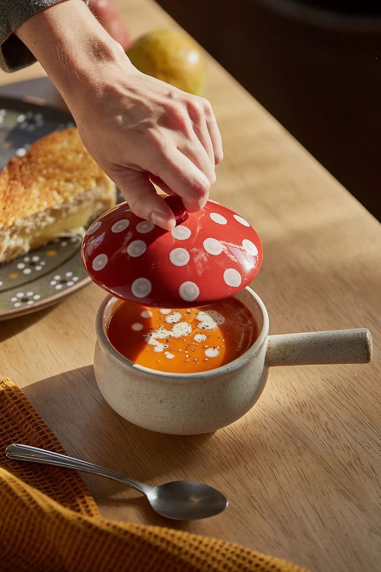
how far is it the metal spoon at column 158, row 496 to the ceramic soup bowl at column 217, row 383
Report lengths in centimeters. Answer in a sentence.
It comes to 8.8 cm.
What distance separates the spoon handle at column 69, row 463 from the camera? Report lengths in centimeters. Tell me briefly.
68.2 cm or so.
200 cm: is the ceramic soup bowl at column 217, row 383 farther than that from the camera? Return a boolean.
false
